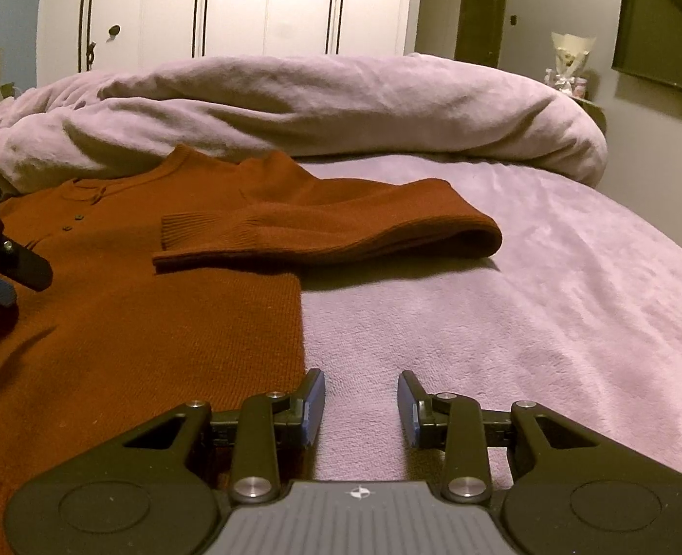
Say the depth of the spot at (94, 143). (in centimeters) Number only. 40.8
Distance from camera to the heaped duvet at (335, 107): does it exceed 60 cm? Answer yes or no. No
which one closer to camera, the spot at (449, 17) or the bed stand white wardrobe doors at (239, 9)? bed stand white wardrobe doors at (239, 9)
Tell me how far into the scene the spot at (480, 95) sits, measured from the camera. (in centimeters) Number only. 48.9
What's the spatial distance between the bed stand white wardrobe doors at (239, 9) and the heaped duvet at (335, 107), in centimeters? Number only. 196.9
I'm wondering how far the spot at (594, 47) is from the spot at (338, 360). (in centimeters) Number only. 265.6
I want to know how far the spot at (136, 299) is from the camera. (in centimeters) Number only. 18.9
